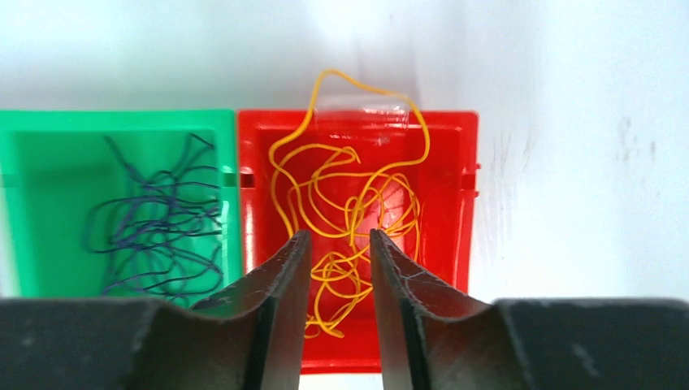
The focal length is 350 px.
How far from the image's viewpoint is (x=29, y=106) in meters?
0.244

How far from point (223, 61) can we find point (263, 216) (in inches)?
4.84

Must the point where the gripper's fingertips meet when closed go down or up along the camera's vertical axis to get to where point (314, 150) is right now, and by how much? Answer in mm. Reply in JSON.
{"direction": "up", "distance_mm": 48}

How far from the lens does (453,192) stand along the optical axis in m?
0.187

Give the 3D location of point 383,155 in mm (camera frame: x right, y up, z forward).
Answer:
(29, 29, 248)

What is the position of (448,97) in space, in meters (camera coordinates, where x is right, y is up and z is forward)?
(0.074, 0.070, 0.246)

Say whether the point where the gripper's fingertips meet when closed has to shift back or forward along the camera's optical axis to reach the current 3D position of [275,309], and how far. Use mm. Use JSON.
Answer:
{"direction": "back", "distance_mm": 79}

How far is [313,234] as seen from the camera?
0.251 metres

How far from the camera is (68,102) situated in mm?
244

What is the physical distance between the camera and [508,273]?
10.56 inches

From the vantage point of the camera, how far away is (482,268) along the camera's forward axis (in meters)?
0.267

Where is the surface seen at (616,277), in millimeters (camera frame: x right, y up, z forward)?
(212, -63, 270)

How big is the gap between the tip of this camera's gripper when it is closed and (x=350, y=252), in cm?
10.5

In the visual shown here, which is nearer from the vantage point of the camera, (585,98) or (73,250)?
(73,250)

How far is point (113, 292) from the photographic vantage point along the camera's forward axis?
245 millimetres

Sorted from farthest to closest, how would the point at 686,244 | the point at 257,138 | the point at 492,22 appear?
the point at 686,244, the point at 492,22, the point at 257,138

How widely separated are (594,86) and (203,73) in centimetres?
27.4

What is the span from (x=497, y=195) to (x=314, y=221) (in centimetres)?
13.6

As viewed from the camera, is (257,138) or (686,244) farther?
(686,244)

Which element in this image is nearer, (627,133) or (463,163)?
(463,163)

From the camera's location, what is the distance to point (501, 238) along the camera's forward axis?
0.865ft

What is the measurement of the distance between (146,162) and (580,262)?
0.330 metres

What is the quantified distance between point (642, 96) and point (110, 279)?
39.8 centimetres

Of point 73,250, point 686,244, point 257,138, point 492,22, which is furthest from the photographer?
point 686,244

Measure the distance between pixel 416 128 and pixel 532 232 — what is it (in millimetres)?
150

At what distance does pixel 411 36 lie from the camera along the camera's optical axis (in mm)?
239

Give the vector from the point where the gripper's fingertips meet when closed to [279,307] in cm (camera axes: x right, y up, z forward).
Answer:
(-1.2, -0.7, -7.5)
